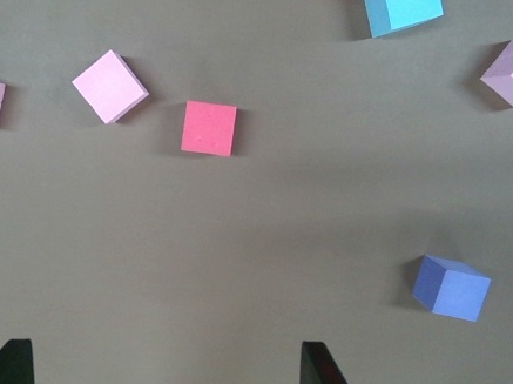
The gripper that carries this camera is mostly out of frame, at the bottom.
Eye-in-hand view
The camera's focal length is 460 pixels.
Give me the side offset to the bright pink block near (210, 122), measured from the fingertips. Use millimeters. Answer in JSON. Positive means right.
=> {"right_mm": 28}
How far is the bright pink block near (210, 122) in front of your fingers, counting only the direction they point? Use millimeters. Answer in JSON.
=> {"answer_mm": 390}
